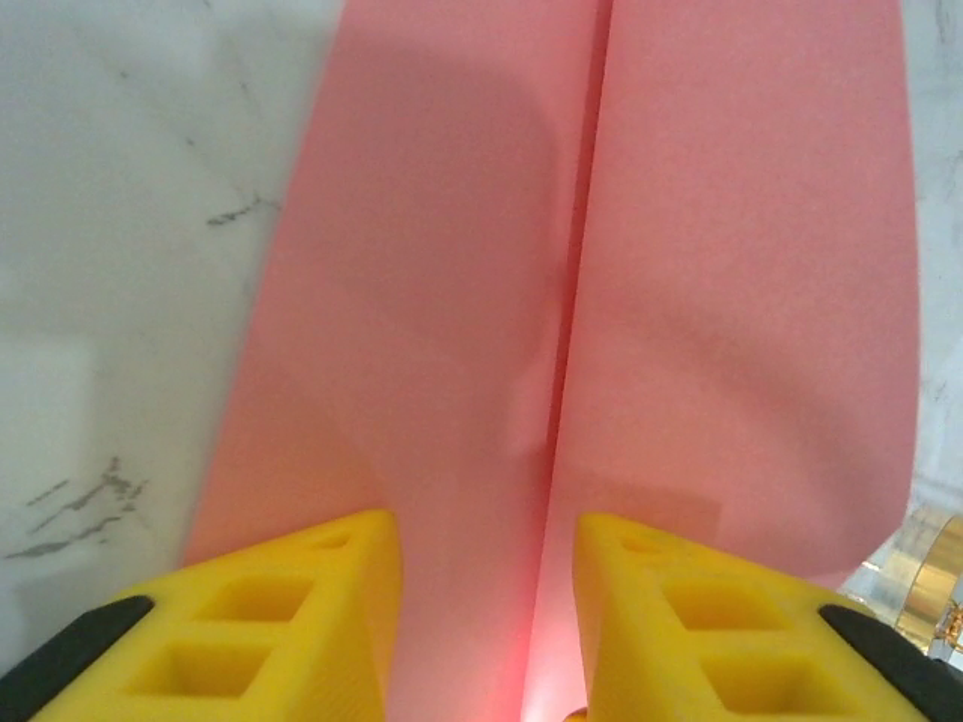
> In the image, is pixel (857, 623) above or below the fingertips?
Below.
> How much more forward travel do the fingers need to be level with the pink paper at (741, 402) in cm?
Roughly 1.4 centimetres.
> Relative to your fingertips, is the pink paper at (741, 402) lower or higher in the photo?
Higher.
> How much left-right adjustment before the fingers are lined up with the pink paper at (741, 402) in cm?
Right 4.3 centimetres.
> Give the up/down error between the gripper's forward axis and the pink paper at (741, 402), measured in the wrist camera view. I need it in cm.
Up 1.8 centimetres.
